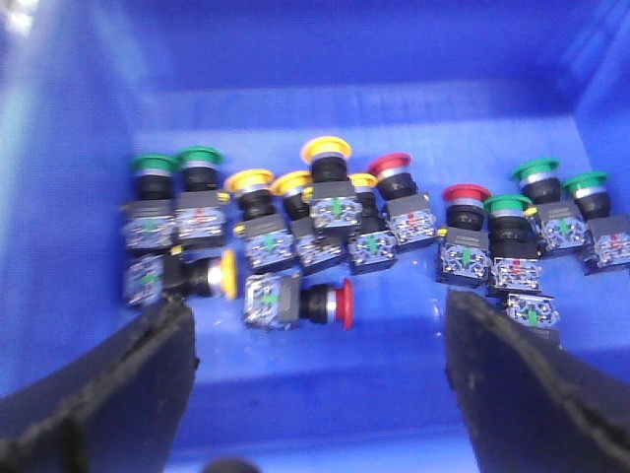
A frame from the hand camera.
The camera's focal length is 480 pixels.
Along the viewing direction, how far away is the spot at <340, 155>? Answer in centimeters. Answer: 36.5cm or so.
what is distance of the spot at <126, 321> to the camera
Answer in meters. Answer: It's roughly 0.345m from the lens.
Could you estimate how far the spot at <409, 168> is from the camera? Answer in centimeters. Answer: Roughly 41.8cm from the viewpoint.
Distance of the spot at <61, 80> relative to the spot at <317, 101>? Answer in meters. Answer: Just about 0.220m.
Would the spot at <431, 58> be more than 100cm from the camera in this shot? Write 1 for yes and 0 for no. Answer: 0
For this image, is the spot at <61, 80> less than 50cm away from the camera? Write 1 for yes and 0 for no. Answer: 1
